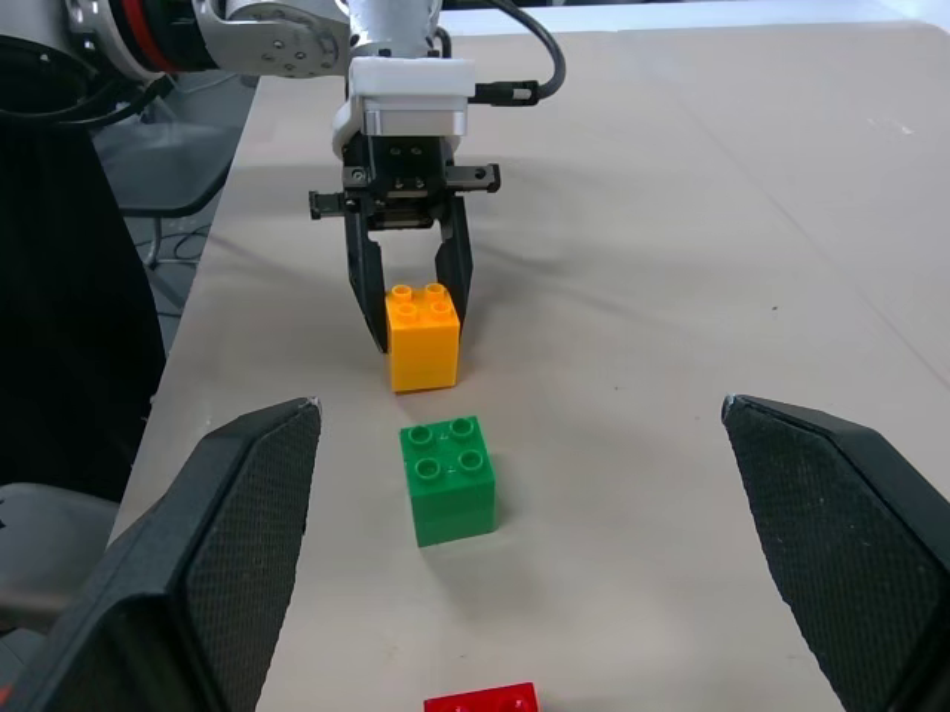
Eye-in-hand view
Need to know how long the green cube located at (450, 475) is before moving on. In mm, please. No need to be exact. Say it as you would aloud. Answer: forty-two millimetres
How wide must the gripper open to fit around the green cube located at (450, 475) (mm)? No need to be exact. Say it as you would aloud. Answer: twenty-nine millimetres
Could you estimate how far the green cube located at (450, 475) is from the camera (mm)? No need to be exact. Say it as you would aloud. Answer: two hundred millimetres
